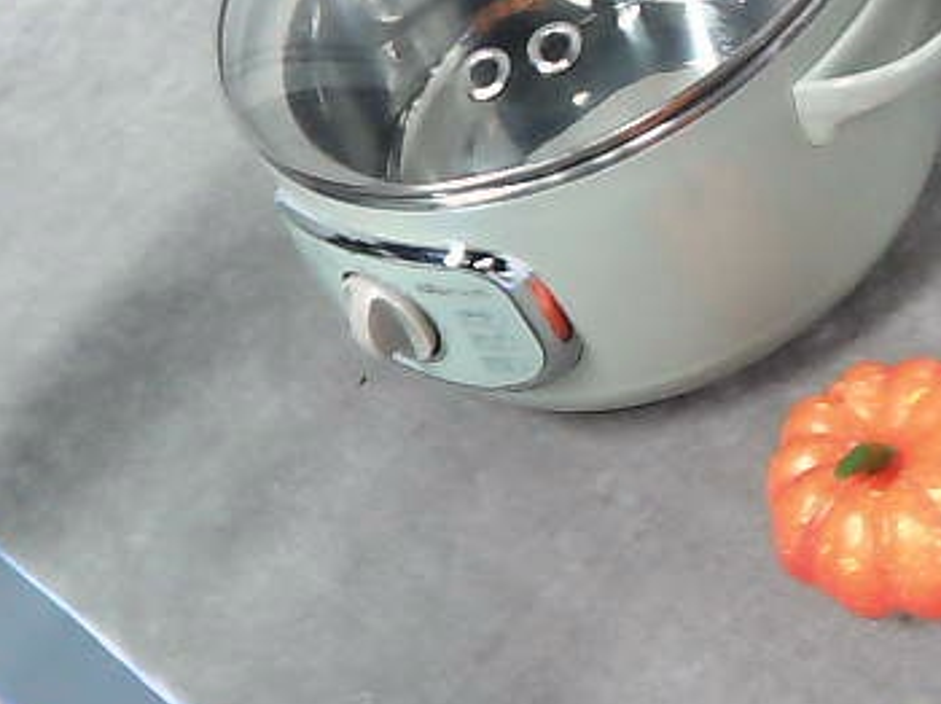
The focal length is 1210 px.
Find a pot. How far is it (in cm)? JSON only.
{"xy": [630, 186], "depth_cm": 35.4}
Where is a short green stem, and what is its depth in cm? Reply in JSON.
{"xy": [869, 458], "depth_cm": 36.1}
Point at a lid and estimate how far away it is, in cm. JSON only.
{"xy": [410, 55], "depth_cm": 51.3}
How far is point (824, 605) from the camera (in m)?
0.404
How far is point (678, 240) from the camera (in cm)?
37.3
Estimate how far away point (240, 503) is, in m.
0.520
